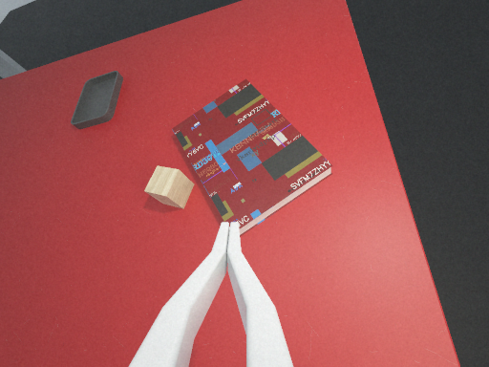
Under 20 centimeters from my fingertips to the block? no
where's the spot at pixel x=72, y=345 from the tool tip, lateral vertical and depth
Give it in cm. left by 24.0 centimeters, then down by 26.7 centimeters, then forward by 14.4 centimeters
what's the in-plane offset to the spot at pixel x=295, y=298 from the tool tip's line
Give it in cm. right by 6.9 centimeters, then down by 16.1 centimeters
